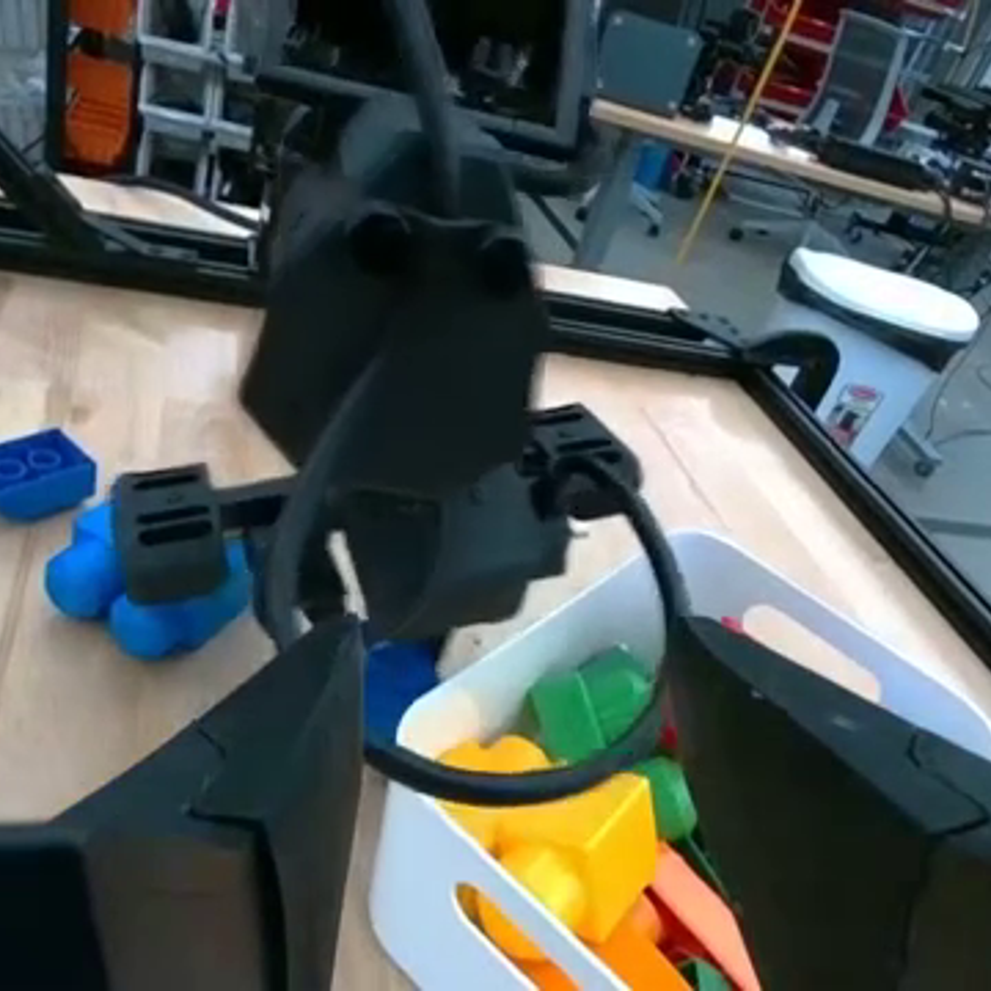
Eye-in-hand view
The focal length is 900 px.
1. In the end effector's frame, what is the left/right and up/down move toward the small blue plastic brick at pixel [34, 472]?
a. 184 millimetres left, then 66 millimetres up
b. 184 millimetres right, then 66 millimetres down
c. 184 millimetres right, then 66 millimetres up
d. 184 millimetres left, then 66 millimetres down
d
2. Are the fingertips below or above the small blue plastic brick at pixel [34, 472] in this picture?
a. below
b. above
a
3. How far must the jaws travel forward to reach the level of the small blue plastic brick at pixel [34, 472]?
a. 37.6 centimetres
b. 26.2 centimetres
b
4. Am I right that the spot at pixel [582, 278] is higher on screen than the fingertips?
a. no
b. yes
b
